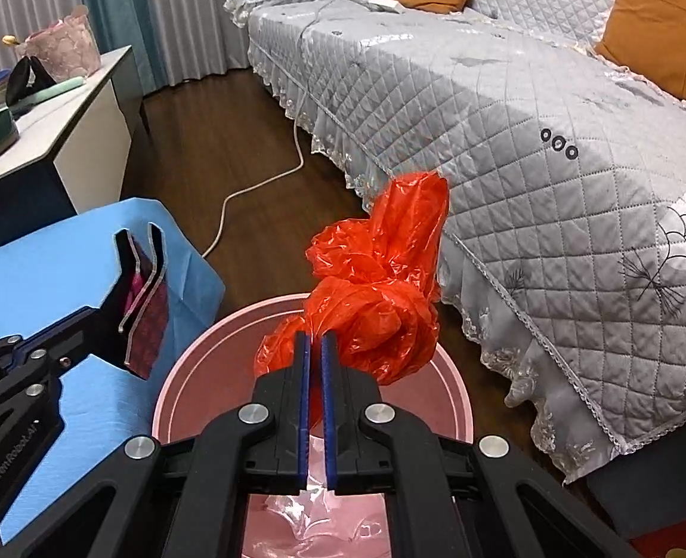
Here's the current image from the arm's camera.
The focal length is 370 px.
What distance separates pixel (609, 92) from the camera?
Roughly 39.1 cm

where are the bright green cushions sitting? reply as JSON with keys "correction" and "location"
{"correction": "the cushions are orange-brown, not green", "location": "on the sofa"}

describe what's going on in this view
A black gripper is at a crumpled red plastic bag over a round pink tub on a dark wood floor. A sofa with a light grey quilted cover is on the right, and a table with a blue covering is on the left with another black gripper over it. Curtains and a white-topped cabinet are in the back.

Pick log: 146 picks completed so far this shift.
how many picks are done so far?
146 picks

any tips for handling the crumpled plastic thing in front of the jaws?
Pinch a bunched-up part firmly and move slowly so the thin plastic doesn't slip or tear.

